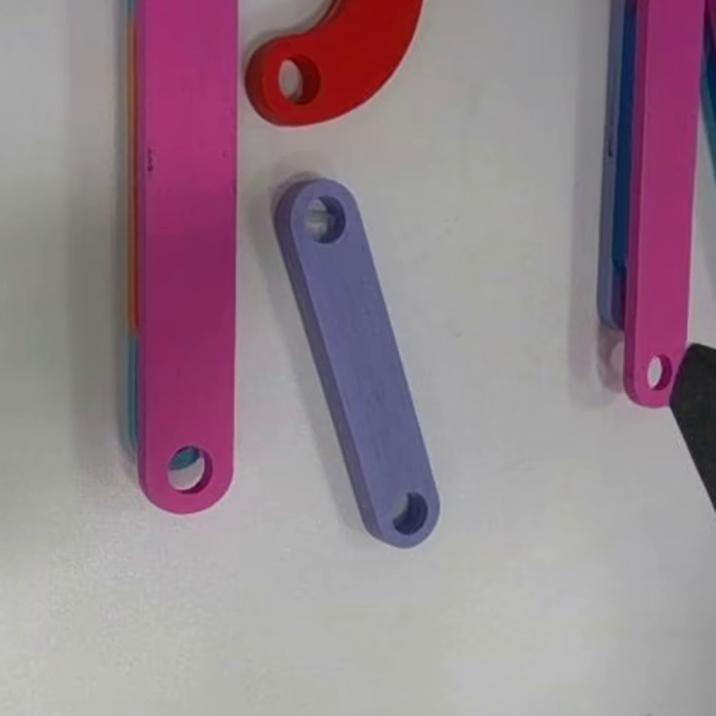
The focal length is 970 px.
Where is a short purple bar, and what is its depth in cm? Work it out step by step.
Location: (361, 358)
Endpoints: (303, 178), (413, 545)
Span in the image = sqrt((413 - 303)**2 + (545 - 178)**2) = 383 px
Physical span ~ 8.7 cm
Distance from the camera = focal length * physical span / span in the image = 970 * 8.7 / 383 = 22.0 cm
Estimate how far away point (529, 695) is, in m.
0.261
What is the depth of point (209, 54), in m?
0.185
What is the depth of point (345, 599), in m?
0.230
